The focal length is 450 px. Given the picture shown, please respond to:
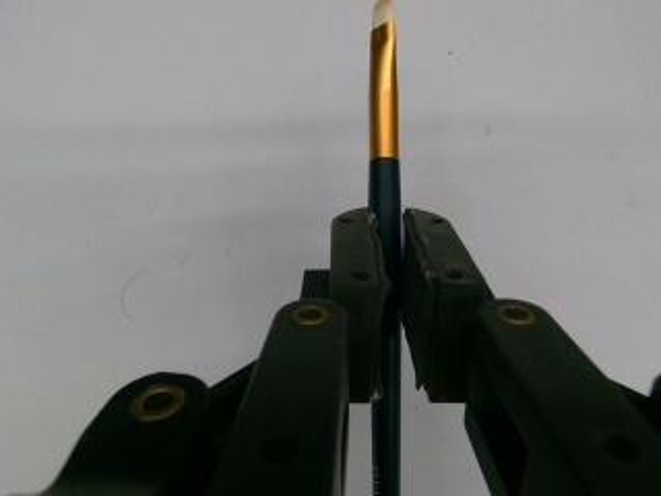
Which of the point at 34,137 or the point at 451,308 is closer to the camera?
the point at 451,308

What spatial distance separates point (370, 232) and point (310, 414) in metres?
0.046

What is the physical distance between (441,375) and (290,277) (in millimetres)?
85

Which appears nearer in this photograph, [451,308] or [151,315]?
[451,308]

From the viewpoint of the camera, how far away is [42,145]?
16.8 centimetres

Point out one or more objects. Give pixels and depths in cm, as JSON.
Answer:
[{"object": "paintbrush", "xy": [385, 125], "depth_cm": 9.8}]

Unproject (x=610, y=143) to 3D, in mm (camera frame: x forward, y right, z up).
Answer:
(182, 118, 44)

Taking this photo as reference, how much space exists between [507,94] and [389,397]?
149 mm

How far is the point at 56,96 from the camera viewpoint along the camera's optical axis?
0.174 m

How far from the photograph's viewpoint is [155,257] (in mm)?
158

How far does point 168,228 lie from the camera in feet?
0.528

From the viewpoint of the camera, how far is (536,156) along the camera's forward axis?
17.8cm

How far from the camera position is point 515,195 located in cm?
17.2

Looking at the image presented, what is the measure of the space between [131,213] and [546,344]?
5.64 inches

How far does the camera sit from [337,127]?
0.581 ft

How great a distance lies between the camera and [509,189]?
0.567 ft

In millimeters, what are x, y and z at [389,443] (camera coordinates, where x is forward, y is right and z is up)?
(92, 12, -41)

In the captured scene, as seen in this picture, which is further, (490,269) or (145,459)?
(490,269)
